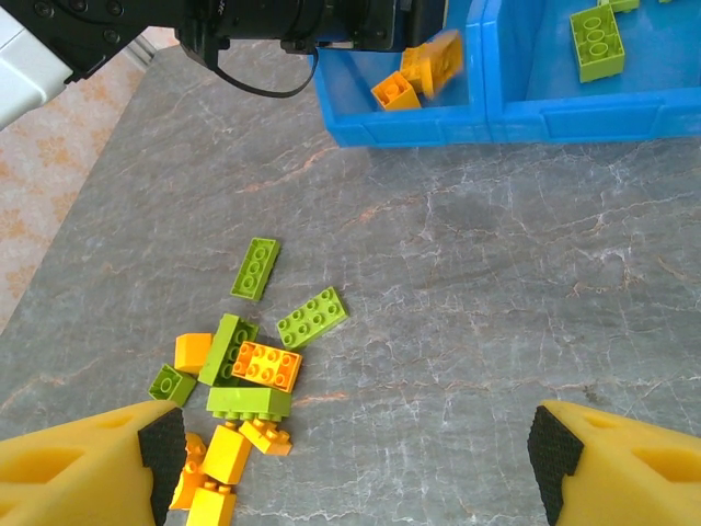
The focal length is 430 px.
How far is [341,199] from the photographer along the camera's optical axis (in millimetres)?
435

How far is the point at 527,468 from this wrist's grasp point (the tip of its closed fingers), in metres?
0.230

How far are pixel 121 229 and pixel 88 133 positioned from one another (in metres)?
0.306

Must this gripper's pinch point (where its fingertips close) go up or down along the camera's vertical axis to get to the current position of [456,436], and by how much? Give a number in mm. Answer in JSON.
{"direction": "down", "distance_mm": 88}

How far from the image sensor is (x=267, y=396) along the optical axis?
0.339 metres

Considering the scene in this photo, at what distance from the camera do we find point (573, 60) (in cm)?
37.9

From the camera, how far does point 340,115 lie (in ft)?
1.327

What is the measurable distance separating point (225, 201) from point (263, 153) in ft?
0.242

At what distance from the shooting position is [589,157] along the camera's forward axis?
13.34 inches

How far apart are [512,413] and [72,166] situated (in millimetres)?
812

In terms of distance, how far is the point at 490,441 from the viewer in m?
0.286

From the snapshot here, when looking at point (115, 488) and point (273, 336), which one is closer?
point (115, 488)

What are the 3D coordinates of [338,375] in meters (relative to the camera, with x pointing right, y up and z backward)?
(-0.013, -0.096, -0.354)

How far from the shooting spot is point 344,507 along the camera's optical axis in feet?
1.012

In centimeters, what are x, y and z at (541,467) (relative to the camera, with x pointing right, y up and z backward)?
(3.9, -4.3, -8.9)

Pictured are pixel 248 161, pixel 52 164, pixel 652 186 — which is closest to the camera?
pixel 652 186

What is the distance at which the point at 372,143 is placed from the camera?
0.409 m

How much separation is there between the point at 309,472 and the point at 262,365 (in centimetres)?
9.4

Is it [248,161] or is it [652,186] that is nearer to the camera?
[652,186]

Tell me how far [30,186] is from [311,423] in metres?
0.665

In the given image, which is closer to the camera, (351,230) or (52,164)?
(351,230)

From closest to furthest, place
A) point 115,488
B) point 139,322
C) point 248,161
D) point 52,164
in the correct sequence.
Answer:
point 115,488 < point 139,322 < point 248,161 < point 52,164

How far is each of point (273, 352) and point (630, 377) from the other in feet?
0.860

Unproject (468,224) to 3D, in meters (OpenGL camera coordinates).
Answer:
(0.096, 0.030, -0.361)

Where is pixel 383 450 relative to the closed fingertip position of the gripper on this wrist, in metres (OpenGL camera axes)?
(0.021, -0.105, -0.220)

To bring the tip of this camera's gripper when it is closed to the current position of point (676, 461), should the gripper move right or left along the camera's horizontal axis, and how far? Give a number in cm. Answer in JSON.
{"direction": "right", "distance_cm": 5.2}

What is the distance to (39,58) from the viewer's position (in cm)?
18.3
